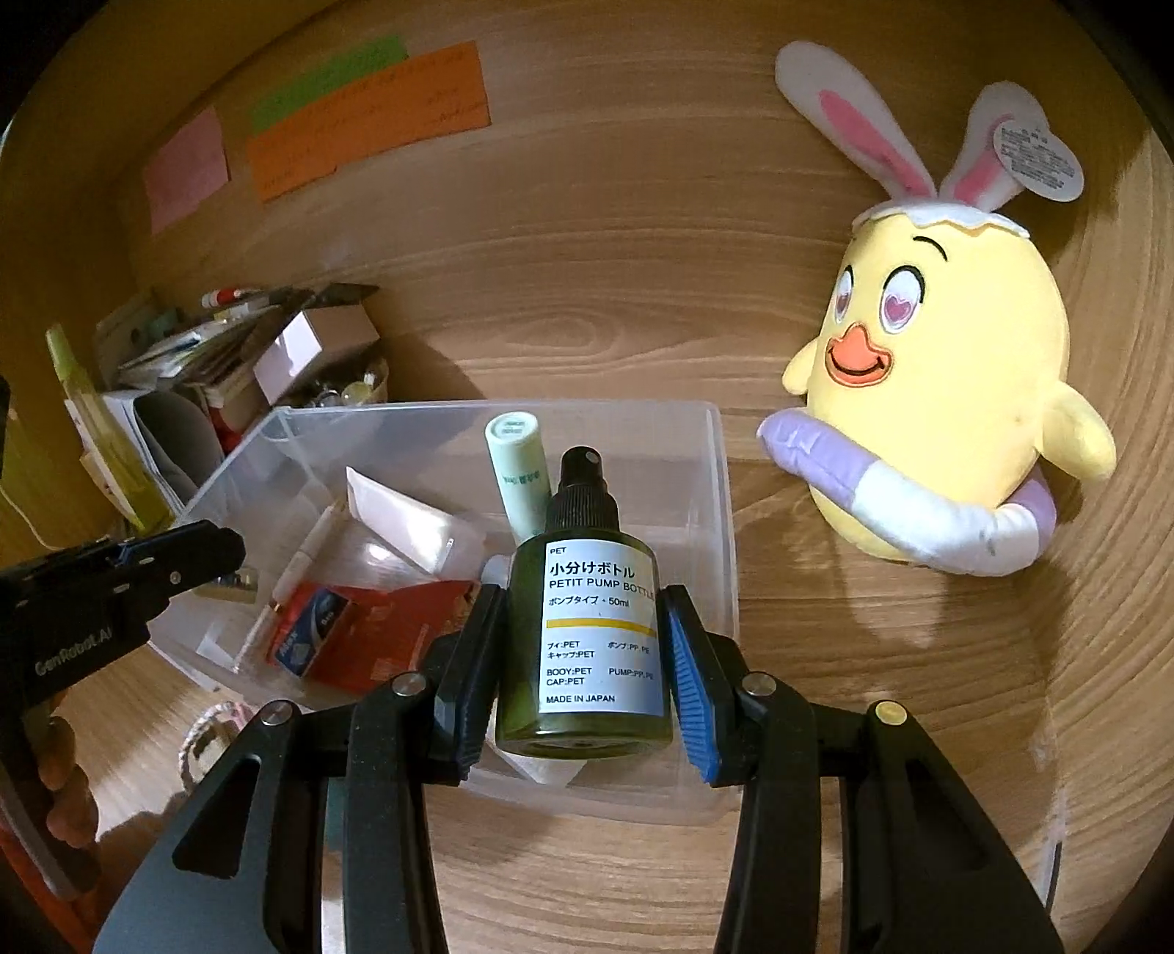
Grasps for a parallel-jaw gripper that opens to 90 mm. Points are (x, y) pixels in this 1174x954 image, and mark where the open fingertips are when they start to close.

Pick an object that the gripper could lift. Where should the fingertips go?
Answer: [[599, 864], [610, 770]]

